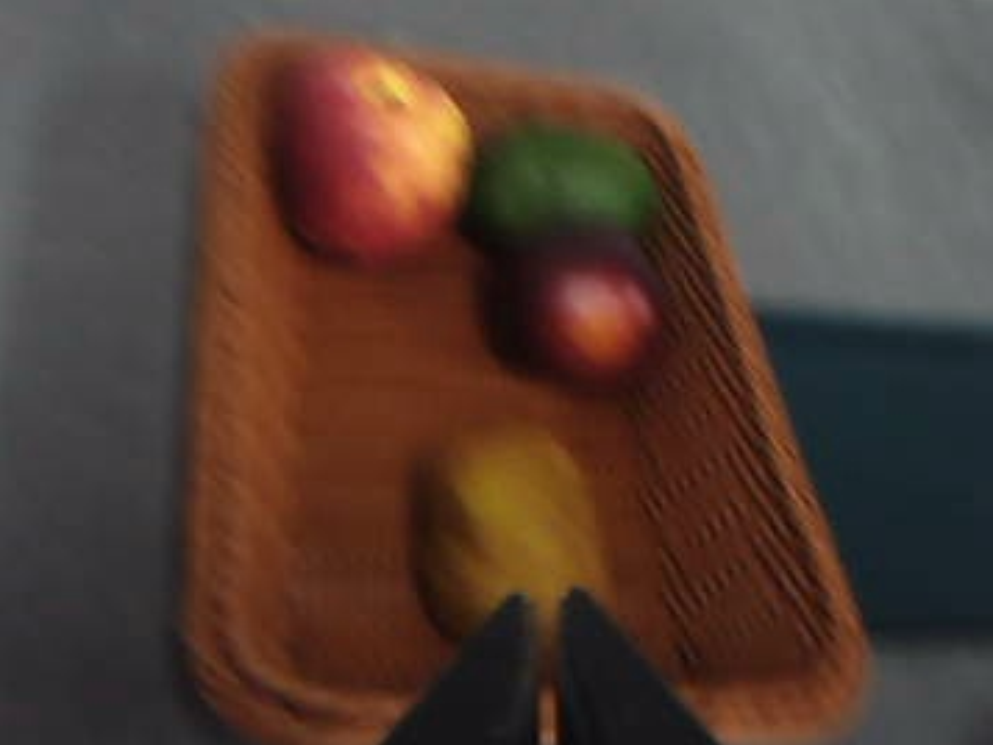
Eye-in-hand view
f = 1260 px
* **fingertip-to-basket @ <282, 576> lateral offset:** left 3.2 inches
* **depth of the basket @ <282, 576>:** 15.1 inches
